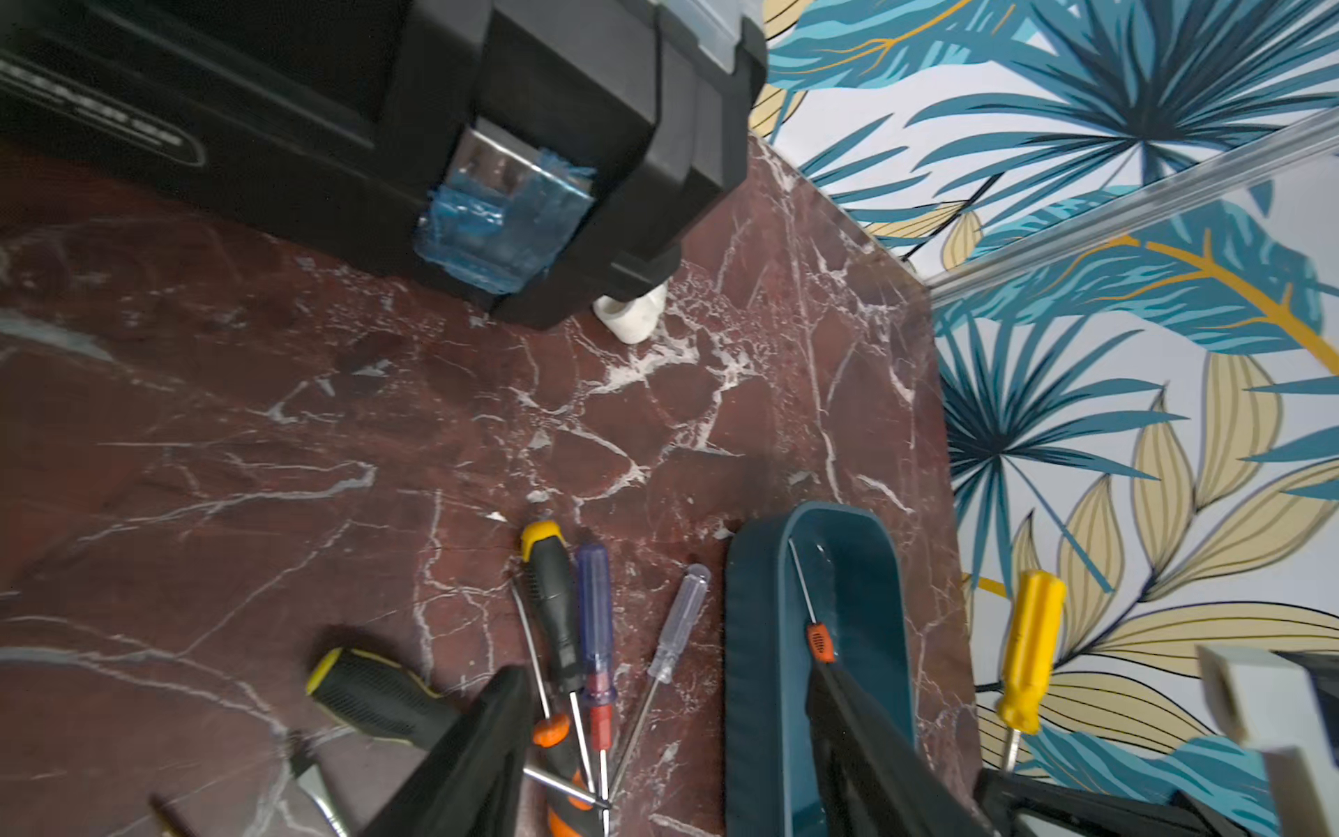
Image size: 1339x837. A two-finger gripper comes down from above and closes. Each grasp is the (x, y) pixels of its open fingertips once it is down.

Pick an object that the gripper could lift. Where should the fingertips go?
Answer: [[334, 753], [417, 640]]

